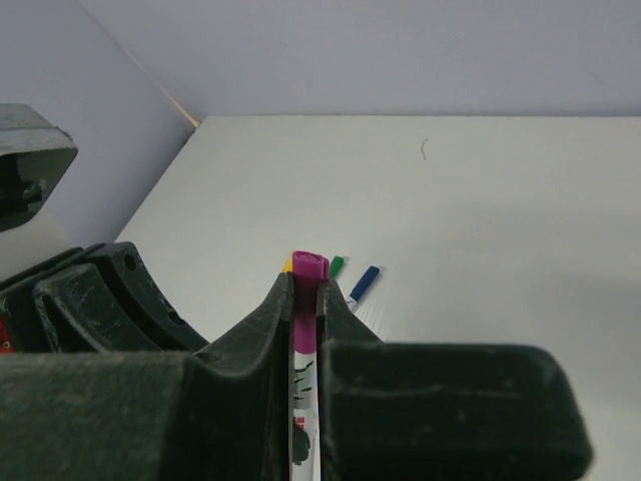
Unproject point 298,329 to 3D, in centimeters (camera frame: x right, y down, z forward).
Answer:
(-1.1, 3.5, 15.1)

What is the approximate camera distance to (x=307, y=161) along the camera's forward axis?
22.30 inches

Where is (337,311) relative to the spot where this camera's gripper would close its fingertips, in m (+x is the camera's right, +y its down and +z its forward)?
(0.005, 0.003, -0.043)

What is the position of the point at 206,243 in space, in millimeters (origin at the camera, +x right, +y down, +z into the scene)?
(-175, 8, 568)

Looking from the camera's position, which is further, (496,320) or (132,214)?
(132,214)

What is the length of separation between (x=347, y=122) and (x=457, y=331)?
34.7cm

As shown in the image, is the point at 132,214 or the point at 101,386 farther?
the point at 132,214

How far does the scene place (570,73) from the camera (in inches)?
15.46

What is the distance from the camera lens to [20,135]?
0.413 feet

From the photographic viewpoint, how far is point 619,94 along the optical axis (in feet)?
1.276

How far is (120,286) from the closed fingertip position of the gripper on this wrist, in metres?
0.086

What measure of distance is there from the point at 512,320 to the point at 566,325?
1.61 inches

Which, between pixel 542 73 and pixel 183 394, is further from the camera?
pixel 542 73

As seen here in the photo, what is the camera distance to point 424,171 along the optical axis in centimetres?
46.8

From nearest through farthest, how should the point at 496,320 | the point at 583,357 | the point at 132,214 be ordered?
the point at 583,357 < the point at 496,320 < the point at 132,214

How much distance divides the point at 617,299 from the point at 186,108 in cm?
75.8

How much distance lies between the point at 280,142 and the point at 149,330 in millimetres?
488

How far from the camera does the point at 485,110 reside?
47.5 cm

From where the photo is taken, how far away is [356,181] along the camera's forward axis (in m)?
0.506

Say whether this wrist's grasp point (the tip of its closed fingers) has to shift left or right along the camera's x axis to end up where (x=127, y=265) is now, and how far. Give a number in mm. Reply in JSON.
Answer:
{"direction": "left", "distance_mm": 86}

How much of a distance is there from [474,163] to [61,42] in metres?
0.653

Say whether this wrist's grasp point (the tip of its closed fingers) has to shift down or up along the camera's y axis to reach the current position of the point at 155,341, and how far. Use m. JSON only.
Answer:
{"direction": "down", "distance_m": 0.028}

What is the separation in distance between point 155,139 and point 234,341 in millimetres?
786

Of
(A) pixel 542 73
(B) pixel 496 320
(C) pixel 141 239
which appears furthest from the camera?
(C) pixel 141 239

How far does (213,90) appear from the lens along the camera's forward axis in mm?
684

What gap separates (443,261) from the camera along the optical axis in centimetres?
39.8

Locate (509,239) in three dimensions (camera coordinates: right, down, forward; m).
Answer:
(0.175, 0.002, 0.380)
